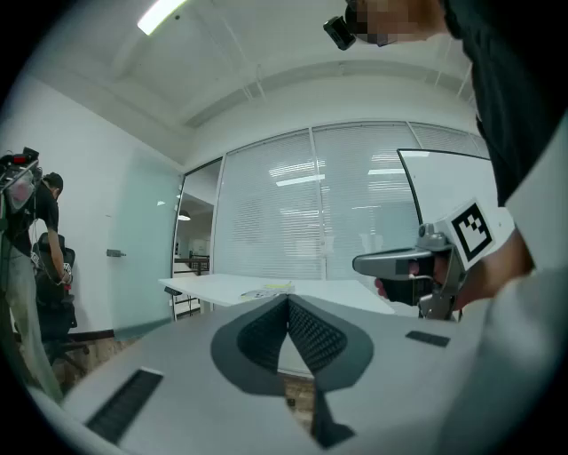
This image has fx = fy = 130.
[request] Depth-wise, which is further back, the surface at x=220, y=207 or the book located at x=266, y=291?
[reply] the surface at x=220, y=207
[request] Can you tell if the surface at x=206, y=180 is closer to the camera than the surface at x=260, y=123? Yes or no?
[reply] no
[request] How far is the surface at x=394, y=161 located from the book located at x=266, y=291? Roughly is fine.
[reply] 1.4m
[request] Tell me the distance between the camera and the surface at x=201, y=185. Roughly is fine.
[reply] 2.1m
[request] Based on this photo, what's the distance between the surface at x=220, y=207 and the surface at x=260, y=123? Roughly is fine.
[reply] 1.2m
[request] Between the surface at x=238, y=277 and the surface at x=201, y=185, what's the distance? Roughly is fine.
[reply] 2.0m
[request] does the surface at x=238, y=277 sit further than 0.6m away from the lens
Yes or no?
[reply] yes
